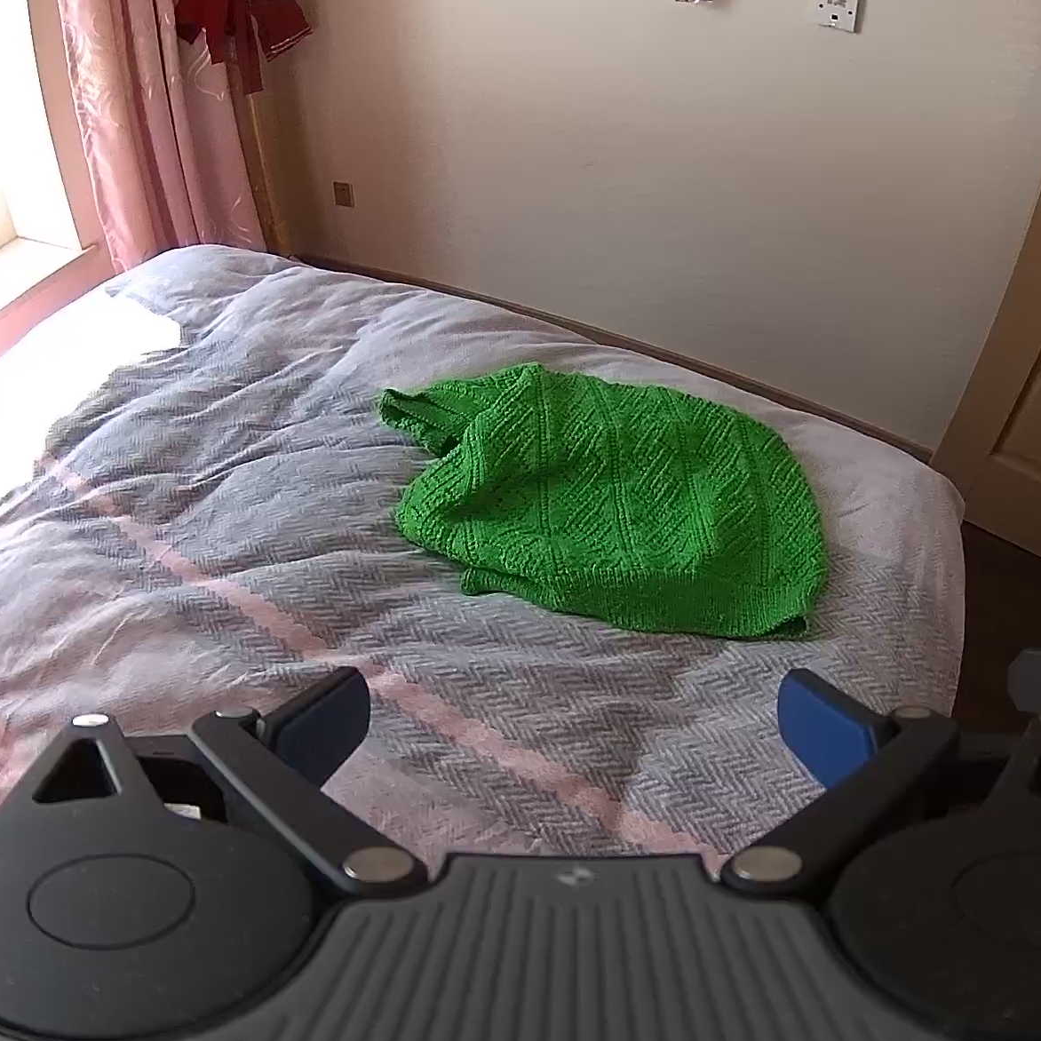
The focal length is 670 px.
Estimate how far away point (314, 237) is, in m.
2.023
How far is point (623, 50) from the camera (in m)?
1.226
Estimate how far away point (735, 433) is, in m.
0.685
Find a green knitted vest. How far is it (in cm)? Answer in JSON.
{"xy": [649, 509], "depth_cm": 63.3}
